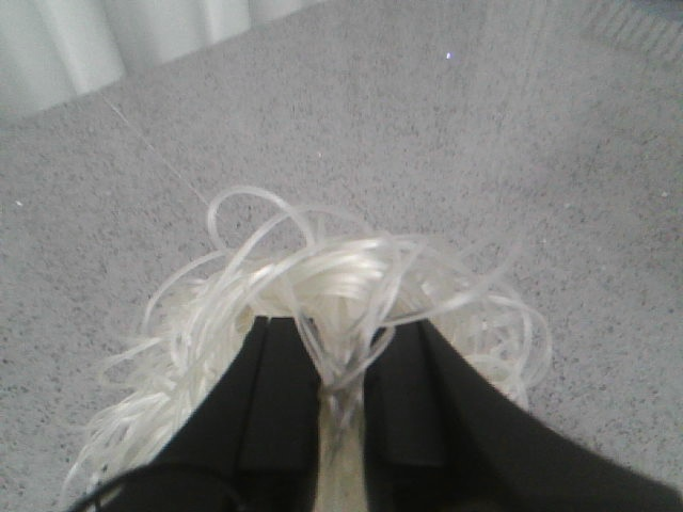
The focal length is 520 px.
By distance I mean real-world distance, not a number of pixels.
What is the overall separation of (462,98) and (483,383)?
0.385m

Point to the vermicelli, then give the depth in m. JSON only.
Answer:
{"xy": [342, 268], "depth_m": 0.126}

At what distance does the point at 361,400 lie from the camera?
10.2 cm

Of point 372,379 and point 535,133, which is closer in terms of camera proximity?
point 372,379

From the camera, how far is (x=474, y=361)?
6.26 inches

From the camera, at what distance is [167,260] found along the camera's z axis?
0.325 m

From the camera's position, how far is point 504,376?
189 mm

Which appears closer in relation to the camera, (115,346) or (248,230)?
(115,346)

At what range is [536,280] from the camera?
31.4 centimetres

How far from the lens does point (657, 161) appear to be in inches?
15.16

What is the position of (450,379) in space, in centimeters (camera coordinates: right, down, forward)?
(1.8, 2.5, 8.8)

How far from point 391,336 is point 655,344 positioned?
24.6 cm

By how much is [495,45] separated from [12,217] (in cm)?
42.5

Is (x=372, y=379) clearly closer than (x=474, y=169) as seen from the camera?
Yes

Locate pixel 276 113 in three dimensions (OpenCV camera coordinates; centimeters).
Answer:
(-5.3, -9.7, 42.6)

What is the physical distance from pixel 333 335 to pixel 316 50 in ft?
1.401

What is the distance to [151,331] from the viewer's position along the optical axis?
292mm

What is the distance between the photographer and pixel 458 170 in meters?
0.380
